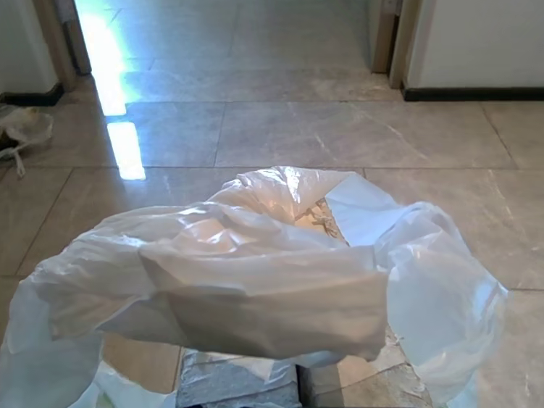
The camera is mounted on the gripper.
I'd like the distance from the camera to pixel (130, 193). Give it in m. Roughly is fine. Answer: 1.23
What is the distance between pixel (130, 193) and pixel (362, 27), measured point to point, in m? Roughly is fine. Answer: 1.37
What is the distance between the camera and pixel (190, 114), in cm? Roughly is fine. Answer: 154
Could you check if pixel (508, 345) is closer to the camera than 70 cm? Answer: no
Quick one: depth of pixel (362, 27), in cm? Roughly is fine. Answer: 209
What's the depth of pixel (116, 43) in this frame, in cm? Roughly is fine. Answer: 202
